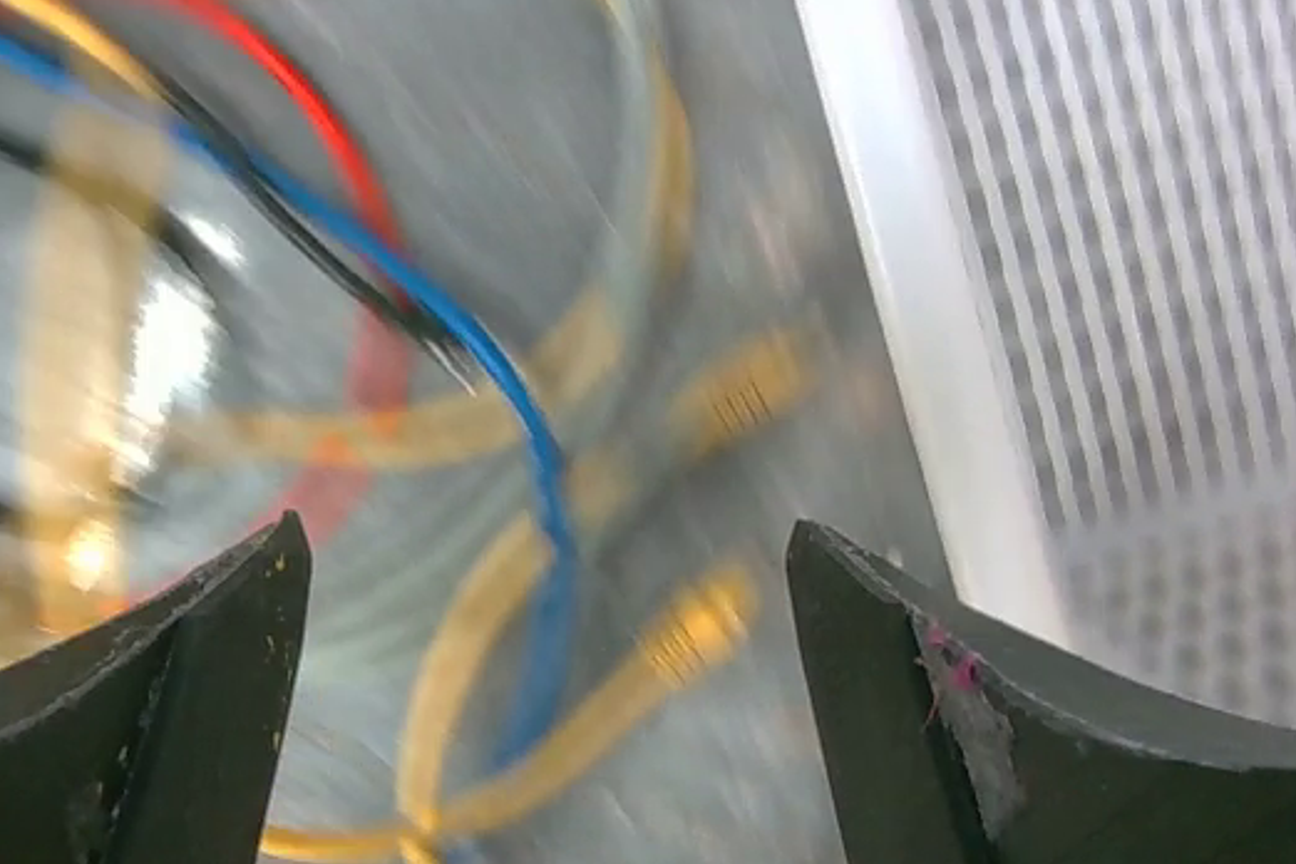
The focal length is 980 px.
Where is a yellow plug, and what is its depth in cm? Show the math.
Position in the image: (696, 636)
Edge pixels: (657, 674), (752, 579)
Span in pixels = √((752 − 657)² + (674 − 579)²) = 134 px
Real span ≈ 4.0 cm
Distance from the camera = focal length × real span / span in pixels = 980 × 4.0 / 134 = 29.3 cm
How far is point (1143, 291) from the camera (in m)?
0.277
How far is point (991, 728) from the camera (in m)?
0.081
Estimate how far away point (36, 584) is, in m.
0.286
